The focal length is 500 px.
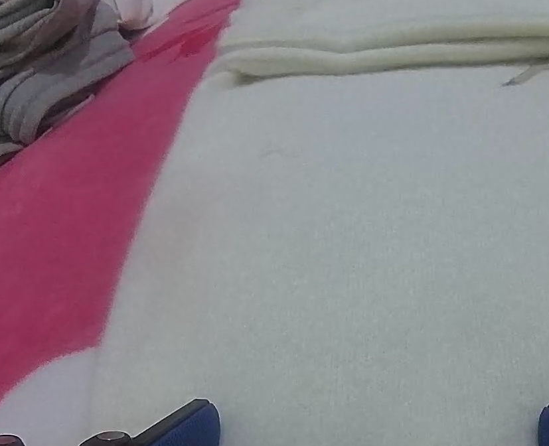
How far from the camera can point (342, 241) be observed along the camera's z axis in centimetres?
19.9

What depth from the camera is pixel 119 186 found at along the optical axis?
29.2cm

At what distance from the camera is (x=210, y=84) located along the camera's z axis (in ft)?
1.102

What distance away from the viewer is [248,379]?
0.161 m

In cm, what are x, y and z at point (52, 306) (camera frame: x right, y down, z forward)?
(-11.2, 3.7, 22.7)

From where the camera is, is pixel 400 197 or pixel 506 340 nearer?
pixel 506 340

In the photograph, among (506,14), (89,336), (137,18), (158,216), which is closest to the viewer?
(89,336)

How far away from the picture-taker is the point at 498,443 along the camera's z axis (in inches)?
4.81

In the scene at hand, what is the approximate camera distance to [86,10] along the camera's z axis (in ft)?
1.450

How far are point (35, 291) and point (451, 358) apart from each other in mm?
207

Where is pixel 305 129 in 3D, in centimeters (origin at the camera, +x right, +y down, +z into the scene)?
(1.6, -5.2, 27.1)

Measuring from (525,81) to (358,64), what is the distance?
0.354ft

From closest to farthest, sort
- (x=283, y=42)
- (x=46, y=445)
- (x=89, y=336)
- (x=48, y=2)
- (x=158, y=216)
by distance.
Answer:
(x=46, y=445) < (x=89, y=336) < (x=158, y=216) < (x=283, y=42) < (x=48, y=2)

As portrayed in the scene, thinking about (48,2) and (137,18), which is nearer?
(48,2)

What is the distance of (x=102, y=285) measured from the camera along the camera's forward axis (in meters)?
0.228

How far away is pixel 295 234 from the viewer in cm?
20.9

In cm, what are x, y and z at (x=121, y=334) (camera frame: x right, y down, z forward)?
(-6.2, 4.2, 18.9)

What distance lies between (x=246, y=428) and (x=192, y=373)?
0.101 ft

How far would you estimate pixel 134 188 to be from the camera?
285 millimetres

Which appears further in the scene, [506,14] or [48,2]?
[48,2]

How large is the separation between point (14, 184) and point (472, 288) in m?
0.333

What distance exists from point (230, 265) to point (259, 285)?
0.061 feet

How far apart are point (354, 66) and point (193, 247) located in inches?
6.80
